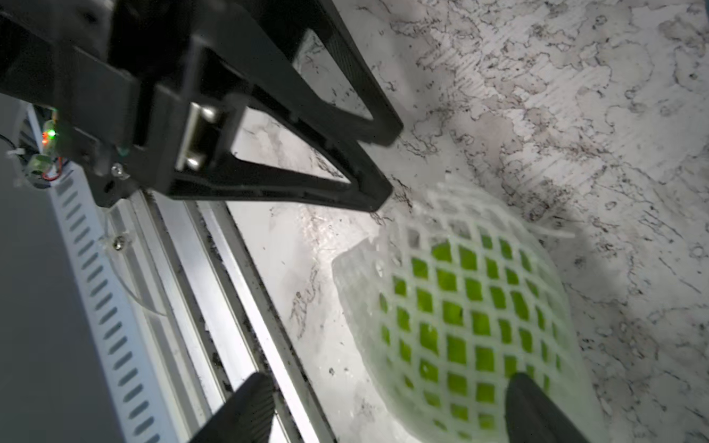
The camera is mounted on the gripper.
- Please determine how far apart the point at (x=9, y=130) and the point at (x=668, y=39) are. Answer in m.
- 0.524 m
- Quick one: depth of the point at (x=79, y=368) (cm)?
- 29.4 cm
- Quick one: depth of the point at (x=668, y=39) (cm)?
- 16.8 cm
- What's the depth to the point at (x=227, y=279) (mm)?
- 261 mm
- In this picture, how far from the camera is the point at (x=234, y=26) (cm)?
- 11.0 cm
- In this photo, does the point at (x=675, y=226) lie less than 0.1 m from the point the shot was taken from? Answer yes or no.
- no
